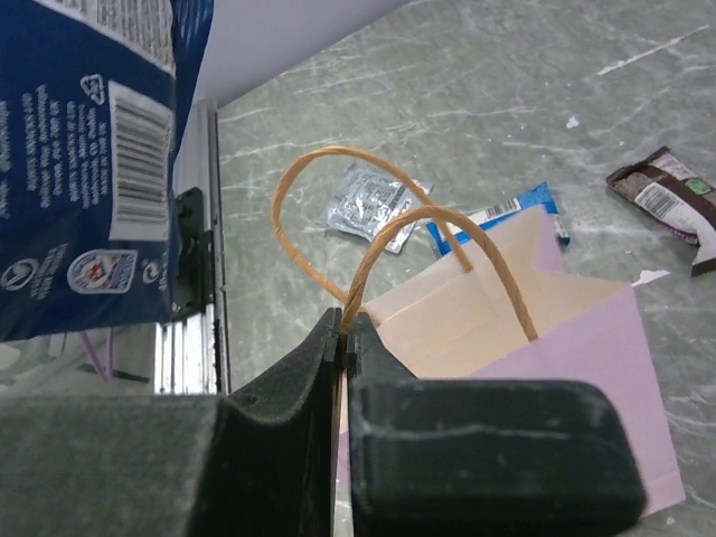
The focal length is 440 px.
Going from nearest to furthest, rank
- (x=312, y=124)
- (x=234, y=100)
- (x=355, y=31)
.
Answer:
1. (x=312, y=124)
2. (x=355, y=31)
3. (x=234, y=100)

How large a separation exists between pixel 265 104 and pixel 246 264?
0.272m

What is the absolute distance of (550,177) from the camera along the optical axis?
430 mm

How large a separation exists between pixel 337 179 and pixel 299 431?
499mm

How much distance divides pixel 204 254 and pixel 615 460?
1.940 ft

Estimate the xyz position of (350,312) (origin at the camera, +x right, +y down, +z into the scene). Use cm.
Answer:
(-0.5, 1.5, 14.2)

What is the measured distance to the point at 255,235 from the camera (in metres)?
0.560

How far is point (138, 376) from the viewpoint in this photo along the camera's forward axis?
54.0cm

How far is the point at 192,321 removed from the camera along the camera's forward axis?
0.539 meters

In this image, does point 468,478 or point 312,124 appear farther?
point 312,124

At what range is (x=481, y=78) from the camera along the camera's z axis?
0.517 m

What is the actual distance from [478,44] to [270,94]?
0.316 meters

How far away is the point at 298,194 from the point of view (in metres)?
0.560

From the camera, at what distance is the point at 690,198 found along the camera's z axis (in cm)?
34.7

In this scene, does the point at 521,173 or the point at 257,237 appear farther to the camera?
the point at 257,237

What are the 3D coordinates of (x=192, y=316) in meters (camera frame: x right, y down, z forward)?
(-0.215, 0.063, 0.543)

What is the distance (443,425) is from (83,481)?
2.7 cm

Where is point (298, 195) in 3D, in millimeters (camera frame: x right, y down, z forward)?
(-87, -89, 559)

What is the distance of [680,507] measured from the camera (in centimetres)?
29.3

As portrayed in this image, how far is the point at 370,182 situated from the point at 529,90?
20.3 cm

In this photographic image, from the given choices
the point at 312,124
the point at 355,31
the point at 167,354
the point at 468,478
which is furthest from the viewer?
the point at 355,31

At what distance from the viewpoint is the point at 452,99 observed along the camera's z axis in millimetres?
523
